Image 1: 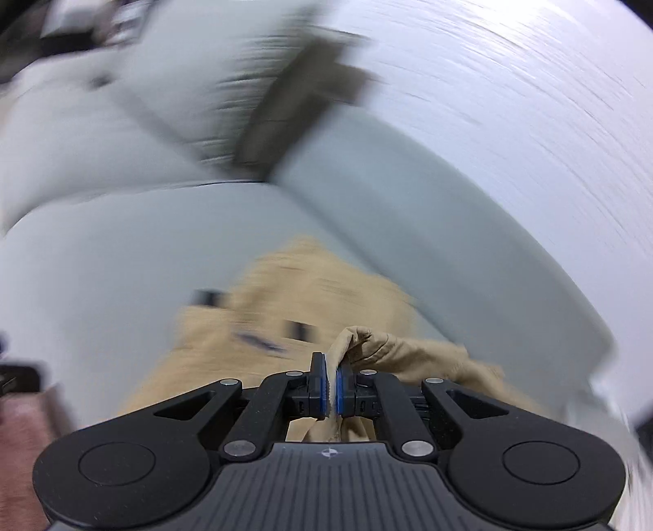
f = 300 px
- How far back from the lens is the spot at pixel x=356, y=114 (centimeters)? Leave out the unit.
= 62.8
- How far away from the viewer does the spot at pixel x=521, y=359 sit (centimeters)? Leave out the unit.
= 51.7
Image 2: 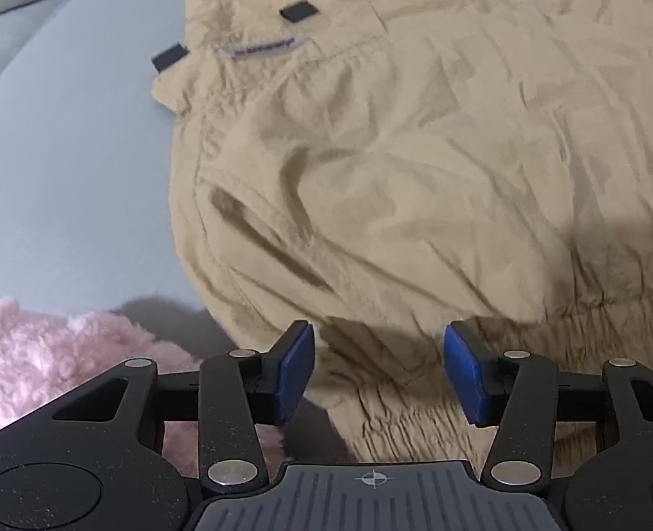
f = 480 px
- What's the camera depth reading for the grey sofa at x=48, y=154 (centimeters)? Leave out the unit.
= 32.5
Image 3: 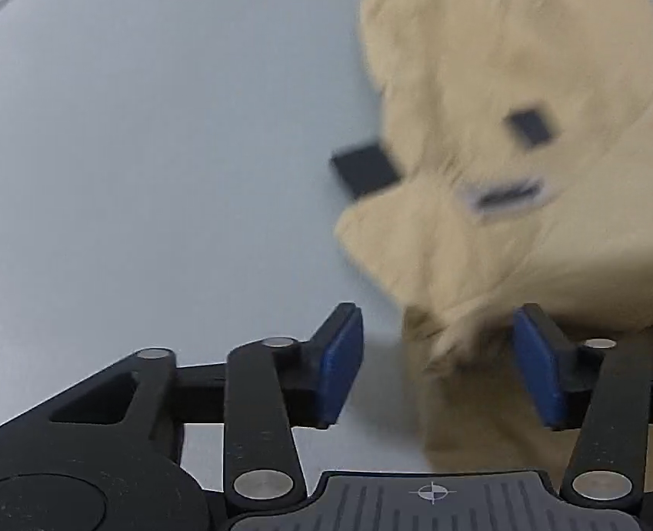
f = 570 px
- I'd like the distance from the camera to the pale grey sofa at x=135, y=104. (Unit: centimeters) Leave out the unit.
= 28.5
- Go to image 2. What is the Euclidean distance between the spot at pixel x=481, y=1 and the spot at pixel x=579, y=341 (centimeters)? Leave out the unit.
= 30.1
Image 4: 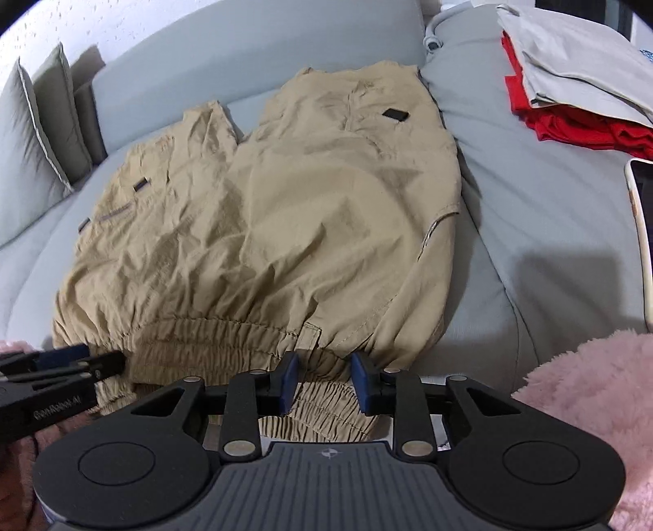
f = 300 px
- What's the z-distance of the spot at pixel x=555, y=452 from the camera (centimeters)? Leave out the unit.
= 4.5
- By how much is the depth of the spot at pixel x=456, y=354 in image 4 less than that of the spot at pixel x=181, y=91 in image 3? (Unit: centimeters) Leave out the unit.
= 11.8
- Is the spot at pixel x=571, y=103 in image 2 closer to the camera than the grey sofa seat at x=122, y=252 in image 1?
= yes
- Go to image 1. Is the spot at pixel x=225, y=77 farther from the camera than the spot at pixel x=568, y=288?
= yes
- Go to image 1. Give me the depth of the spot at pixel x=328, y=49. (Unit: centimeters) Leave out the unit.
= 57.8
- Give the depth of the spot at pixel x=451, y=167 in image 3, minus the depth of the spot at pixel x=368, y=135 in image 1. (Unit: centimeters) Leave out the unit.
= -34.6
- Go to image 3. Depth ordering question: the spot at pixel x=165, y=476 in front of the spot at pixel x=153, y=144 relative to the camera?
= yes
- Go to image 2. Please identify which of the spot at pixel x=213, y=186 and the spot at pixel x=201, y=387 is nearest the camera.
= spot at pixel x=201, y=387
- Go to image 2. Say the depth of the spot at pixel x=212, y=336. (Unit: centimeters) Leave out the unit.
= 22.6
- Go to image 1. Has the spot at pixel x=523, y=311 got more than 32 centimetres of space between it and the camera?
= yes
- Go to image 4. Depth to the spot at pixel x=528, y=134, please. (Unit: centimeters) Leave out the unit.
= 21.9
